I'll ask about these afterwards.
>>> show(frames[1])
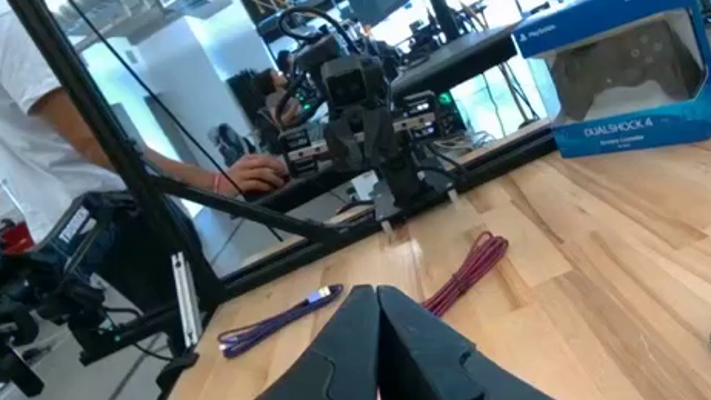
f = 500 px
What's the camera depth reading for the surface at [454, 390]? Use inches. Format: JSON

{"value_in": 2.5}

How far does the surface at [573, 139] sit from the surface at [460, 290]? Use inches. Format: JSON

{"value_in": 11.8}

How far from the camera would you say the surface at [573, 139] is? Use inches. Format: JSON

{"value_in": 26.2}

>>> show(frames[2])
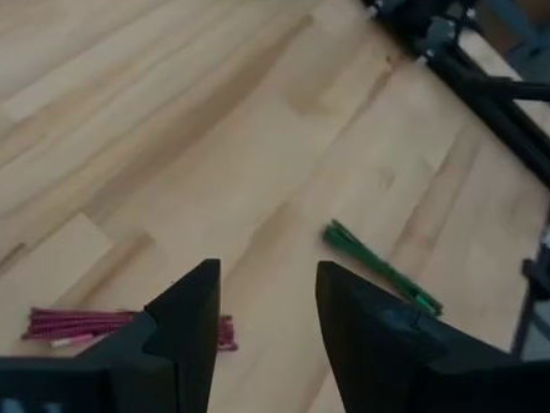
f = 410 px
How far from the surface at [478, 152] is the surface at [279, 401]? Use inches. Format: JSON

{"value_in": 19.1}

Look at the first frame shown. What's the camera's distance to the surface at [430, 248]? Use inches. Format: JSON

{"value_in": 24.8}

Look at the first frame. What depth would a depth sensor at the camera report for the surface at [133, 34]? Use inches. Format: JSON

{"value_in": 175.7}

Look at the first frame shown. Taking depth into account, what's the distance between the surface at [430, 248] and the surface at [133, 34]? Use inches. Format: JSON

{"value_in": 182.9}

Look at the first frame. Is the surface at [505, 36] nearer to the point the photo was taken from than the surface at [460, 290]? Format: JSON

{"value": false}

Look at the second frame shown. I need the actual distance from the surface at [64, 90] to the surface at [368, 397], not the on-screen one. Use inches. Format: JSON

{"value_in": 15.4}

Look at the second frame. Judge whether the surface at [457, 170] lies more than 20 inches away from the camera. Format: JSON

{"value": true}

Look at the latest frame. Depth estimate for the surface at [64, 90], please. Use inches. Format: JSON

{"value_in": 14.4}

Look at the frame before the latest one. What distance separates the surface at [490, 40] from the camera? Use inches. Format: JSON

{"value_in": 44.2}

